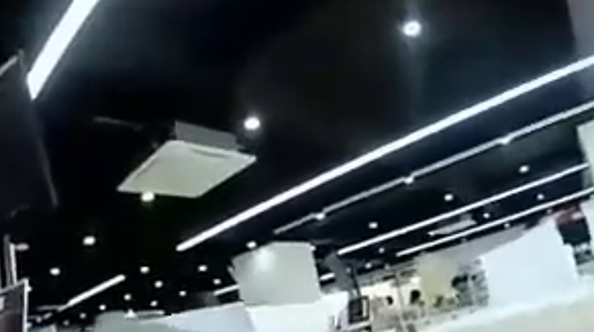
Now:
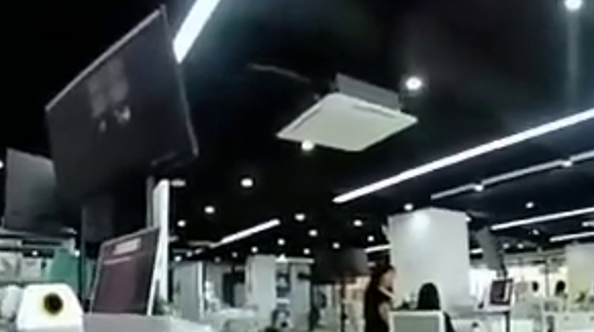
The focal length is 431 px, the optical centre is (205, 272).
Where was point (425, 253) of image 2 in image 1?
[275, 286]
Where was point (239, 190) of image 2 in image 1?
[82, 249]
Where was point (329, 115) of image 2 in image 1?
[168, 163]
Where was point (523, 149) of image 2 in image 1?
[365, 172]
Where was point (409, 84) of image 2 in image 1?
[247, 125]
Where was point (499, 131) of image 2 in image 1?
[340, 158]
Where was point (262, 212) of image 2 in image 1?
[106, 269]
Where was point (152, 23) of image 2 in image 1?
[7, 71]
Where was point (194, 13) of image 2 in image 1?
[38, 67]
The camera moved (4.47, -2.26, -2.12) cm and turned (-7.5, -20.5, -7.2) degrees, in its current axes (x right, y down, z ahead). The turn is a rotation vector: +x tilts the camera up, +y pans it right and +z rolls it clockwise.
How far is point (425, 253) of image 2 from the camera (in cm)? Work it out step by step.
Same point in image 1: (275, 286)
Lens distortion: too large to triangulate
Estimated depth ≈ 529.0 cm
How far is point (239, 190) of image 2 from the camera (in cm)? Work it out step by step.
Same point in image 1: (82, 249)
Lens distortion: small
Without the rotation = (82, 249) rotated by (7.5, 20.5, 7.2) degrees = (246, 188)
Parallax in x = 246 − 239 = 7 px, too small to triangulate
Estimated depth ≈ 550.3 cm
